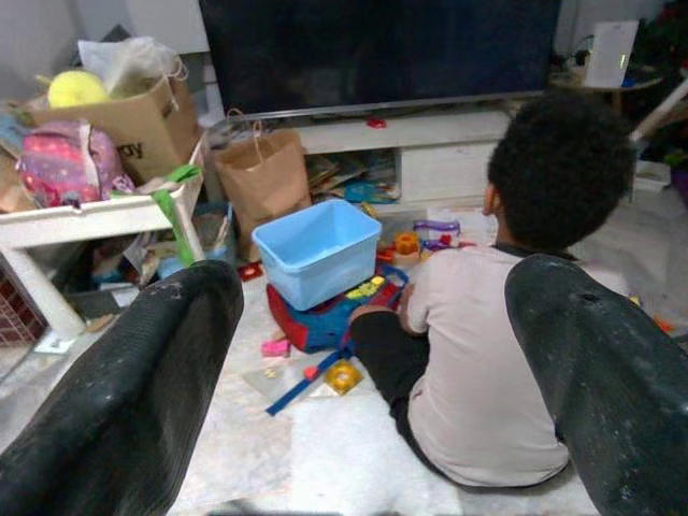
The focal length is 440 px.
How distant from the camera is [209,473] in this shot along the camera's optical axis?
2.877ft

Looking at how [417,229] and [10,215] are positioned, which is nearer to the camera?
[10,215]

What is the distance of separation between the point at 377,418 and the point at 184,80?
996 mm

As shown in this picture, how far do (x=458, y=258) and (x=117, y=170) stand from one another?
818mm

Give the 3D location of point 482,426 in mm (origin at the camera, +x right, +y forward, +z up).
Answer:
(214, 688, -268)

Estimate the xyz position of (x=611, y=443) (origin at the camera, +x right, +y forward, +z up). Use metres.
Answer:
(0.042, 0.069, -0.030)

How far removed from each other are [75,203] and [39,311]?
0.431 meters

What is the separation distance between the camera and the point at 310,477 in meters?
0.856

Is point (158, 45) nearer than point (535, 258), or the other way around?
point (535, 258)

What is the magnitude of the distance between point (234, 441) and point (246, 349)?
25.1cm

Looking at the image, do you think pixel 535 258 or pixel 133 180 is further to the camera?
pixel 133 180

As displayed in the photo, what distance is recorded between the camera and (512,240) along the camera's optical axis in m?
0.626

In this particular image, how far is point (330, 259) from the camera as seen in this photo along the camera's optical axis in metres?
1.109

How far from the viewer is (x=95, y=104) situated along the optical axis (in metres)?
1.015

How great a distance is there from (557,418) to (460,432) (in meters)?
0.691

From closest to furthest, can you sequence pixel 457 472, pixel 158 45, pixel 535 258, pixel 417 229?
pixel 535 258
pixel 457 472
pixel 158 45
pixel 417 229

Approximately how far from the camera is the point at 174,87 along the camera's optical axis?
1133 mm

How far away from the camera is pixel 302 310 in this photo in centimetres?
114.6

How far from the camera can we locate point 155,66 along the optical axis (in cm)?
106.3

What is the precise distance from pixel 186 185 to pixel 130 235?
321 millimetres

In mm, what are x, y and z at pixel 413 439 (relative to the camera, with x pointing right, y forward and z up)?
(128, 834, -349)

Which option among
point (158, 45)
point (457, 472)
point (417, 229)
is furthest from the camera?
point (417, 229)

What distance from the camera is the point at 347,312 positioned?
1.161 m
